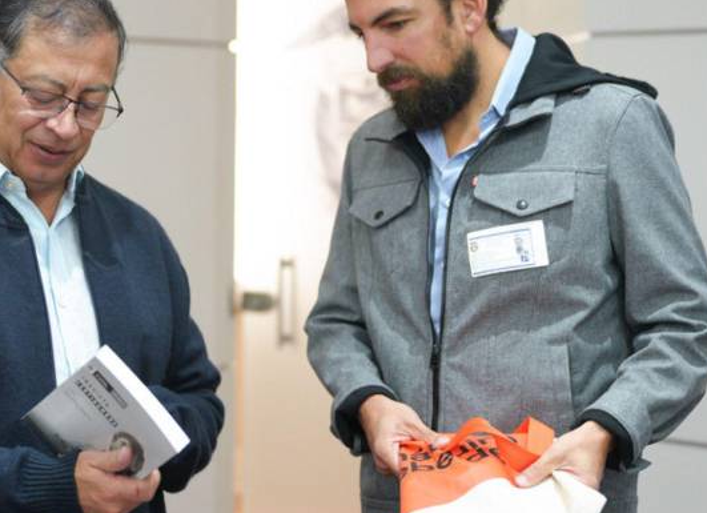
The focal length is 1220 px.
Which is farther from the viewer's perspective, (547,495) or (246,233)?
(246,233)

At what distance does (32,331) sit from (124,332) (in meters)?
0.16

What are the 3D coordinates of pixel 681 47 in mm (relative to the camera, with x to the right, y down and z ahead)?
(828, -529, 3106)

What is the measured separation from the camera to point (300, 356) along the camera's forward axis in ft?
14.4

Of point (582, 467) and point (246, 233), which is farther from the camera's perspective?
point (246, 233)

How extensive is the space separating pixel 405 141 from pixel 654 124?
0.42 metres

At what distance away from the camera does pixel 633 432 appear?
1780 millimetres

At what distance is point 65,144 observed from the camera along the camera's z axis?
1.81m

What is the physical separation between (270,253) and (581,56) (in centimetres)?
157

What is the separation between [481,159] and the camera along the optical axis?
2001mm

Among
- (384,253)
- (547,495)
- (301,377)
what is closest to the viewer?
(547,495)

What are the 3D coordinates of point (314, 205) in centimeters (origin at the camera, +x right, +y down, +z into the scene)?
(-14, -18, 432)

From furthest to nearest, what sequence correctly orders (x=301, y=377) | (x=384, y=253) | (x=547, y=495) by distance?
(x=301, y=377)
(x=384, y=253)
(x=547, y=495)

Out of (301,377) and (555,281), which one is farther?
(301,377)

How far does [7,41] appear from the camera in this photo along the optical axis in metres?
1.76

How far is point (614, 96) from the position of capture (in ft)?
6.48

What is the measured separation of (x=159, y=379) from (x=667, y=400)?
0.79 m

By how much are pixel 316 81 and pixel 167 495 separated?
5.46 feet

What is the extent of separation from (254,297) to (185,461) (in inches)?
98.4

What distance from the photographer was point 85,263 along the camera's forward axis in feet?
6.19

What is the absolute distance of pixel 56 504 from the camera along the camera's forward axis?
1675 millimetres

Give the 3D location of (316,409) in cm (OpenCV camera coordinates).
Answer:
(-13, 55, 435)

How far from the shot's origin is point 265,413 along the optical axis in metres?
4.43
